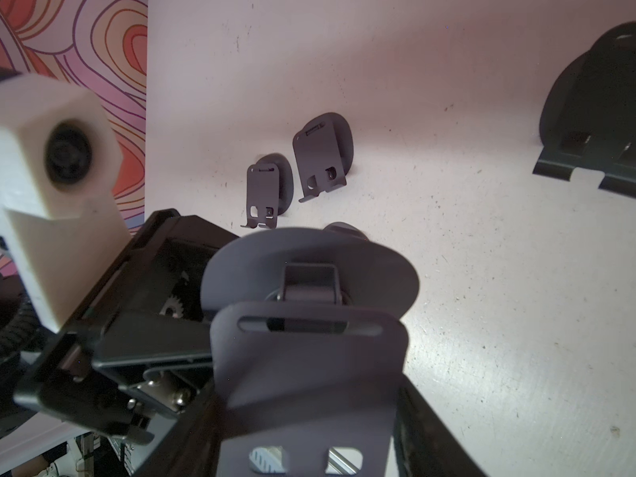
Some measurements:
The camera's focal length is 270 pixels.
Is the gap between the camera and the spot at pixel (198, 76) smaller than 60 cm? Yep.
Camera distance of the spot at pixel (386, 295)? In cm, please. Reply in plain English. From the lens, the spot at pixel (386, 295) is about 10.6 cm away.
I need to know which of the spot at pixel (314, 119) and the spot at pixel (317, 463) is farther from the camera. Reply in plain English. Of the spot at pixel (314, 119) and the spot at pixel (317, 463), the one farther from the camera is the spot at pixel (314, 119).
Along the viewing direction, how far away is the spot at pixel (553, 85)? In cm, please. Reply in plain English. Measured from the camera, the spot at pixel (553, 85) is 21.6 cm away.
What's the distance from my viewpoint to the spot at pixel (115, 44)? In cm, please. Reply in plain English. The distance from the camera to the spot at pixel (115, 44) is 57.8 cm.
